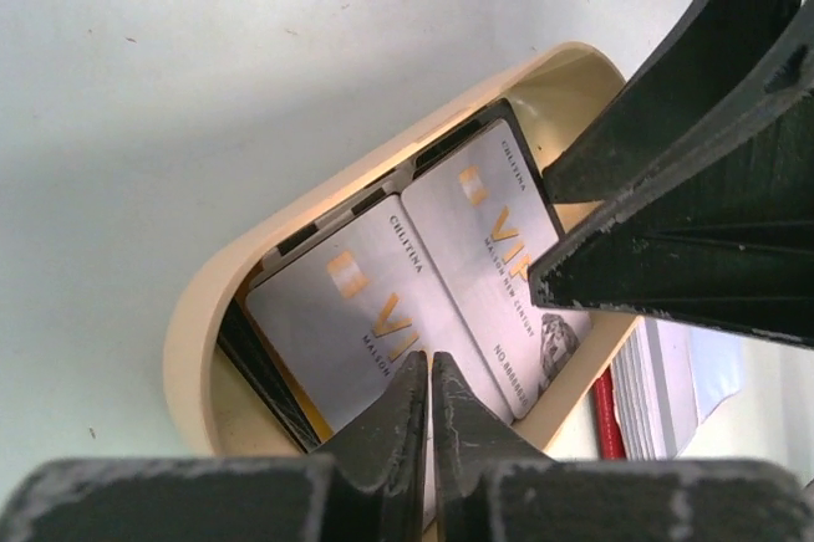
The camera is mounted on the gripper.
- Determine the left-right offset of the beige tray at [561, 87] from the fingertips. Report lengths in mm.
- right: 47 mm
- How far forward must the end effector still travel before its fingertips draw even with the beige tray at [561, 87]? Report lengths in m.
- 0.097 m
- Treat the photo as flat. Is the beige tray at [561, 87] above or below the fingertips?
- above
